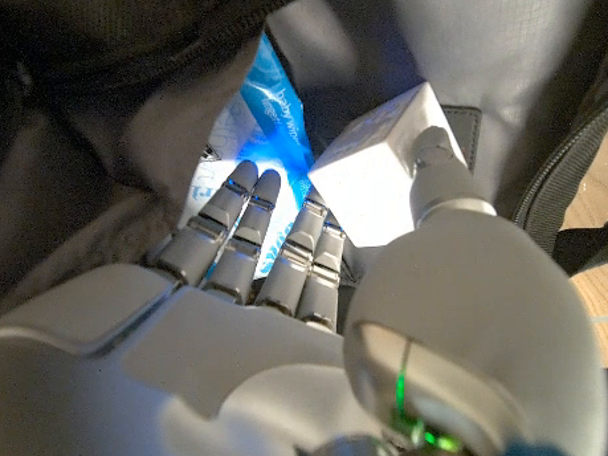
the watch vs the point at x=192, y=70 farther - Not visible.
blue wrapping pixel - x=274, y=114
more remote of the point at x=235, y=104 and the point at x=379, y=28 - The point at x=235, y=104.
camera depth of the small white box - 12 cm.
